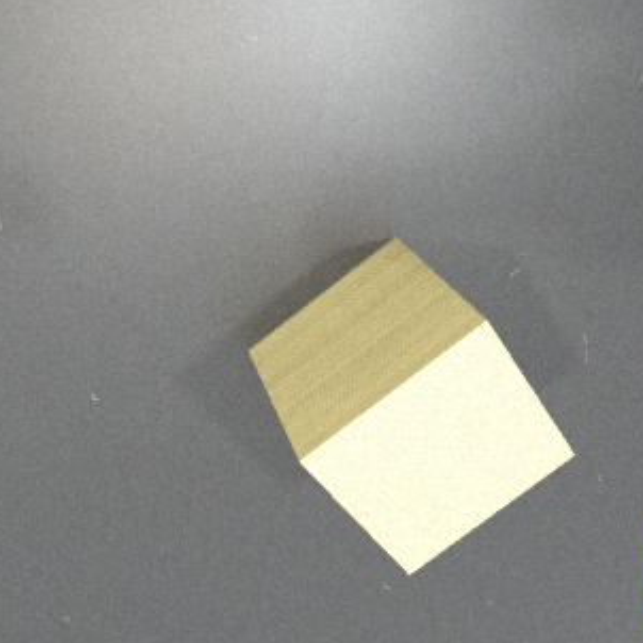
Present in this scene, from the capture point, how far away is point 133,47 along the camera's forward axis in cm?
20.0

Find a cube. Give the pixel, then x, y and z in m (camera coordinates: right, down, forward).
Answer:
[407,405], at (0.022, 0.022, 0.204)

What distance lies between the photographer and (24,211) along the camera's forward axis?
210 mm

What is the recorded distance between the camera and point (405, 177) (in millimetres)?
241

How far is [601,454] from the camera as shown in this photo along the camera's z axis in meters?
0.325

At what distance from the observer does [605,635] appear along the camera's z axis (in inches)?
15.13

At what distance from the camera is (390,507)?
8.63 inches

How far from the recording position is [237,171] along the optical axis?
22.4 centimetres
